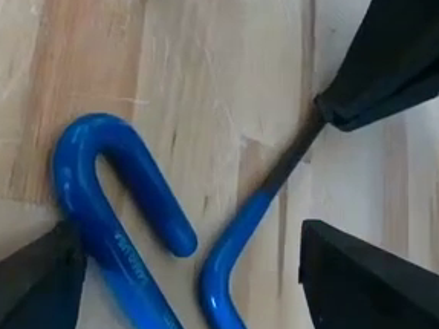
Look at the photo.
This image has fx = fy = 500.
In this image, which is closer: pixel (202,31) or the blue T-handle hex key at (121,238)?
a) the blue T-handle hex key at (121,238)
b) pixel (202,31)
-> a)
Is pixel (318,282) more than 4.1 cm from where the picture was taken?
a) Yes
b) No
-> a)
